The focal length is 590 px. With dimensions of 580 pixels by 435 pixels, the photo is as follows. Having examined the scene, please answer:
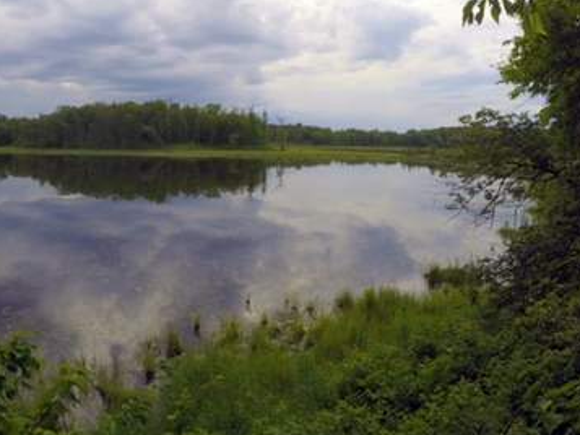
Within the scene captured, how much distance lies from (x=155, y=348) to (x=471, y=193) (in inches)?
311

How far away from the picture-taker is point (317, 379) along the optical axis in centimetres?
1093

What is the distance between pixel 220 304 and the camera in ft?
57.9

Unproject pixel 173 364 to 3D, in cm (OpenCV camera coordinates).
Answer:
(-249, 307, 1248)

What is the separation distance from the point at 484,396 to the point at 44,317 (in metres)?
12.1

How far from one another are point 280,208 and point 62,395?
37.0 meters

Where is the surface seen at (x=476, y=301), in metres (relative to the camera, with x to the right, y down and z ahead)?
(3.71, 1.65, 12.60)

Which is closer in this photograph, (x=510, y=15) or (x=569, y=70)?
(x=510, y=15)

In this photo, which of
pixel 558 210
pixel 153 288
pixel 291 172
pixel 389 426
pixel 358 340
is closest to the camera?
pixel 389 426

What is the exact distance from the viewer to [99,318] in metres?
16.0

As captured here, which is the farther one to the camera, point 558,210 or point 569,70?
point 558,210

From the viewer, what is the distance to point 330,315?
1620cm

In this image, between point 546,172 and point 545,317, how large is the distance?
3242mm

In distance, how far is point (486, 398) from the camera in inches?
294

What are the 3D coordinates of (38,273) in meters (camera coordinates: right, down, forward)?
(-8.98, 2.00, 20.39)

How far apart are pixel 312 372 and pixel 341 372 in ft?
2.52

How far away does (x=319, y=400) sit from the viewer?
1016 cm

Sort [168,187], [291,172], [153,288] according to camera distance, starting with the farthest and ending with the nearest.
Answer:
[291,172]
[168,187]
[153,288]

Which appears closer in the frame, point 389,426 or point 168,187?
point 389,426

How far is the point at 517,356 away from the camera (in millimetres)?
8342

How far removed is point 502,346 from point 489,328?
1.23m

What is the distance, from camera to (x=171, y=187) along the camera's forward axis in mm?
51464

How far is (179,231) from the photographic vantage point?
29.5 meters
